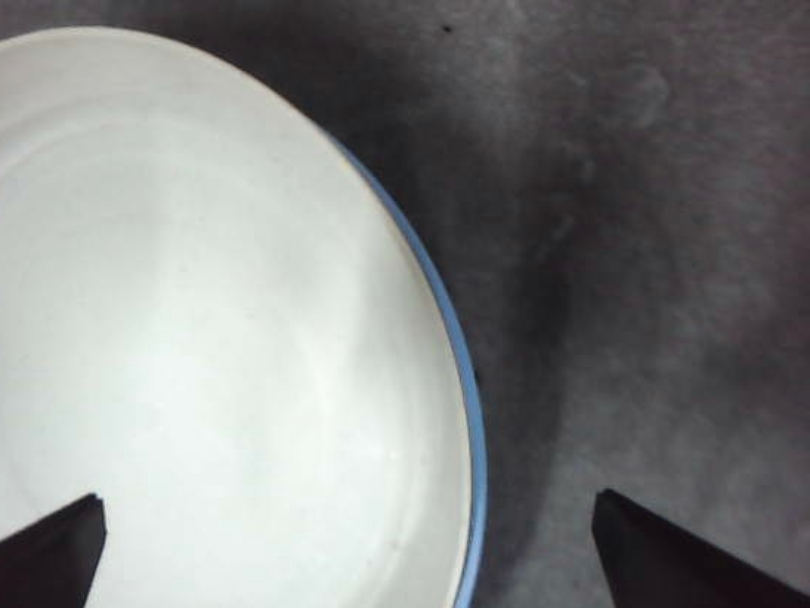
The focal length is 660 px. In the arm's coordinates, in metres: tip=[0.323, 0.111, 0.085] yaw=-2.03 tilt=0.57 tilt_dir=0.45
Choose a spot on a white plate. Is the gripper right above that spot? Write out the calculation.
White plate: at (145, 296)
Spot straight below the gripper: (433, 469)
Offset right in the picture ≈ -0.094 m
Offset up in the picture ≈ 0.043 m
Picture right, in the arm's axes = (cos(yaw), sin(yaw)) = (cos(-2.03), sin(-2.03)) = (-0.443, -0.896)
Picture up, in the arm's axes = (-sin(yaw), cos(yaw)) = (0.896, -0.443)
Move = offset right × picture right + offset up × picture up = -0.094 × (-0.443, -0.896) + 0.043 × (0.896, -0.443) = (0.080, 0.065) m
New position = tip + move = (0.323, 0.111) + (0.080, 0.065) = (0.403, 0.176) m
Length of the move = √(0.080² + 0.065²) = 0.103 m
Lined up (within 0.02 m)? 0.103 ≥ 0.02, so no
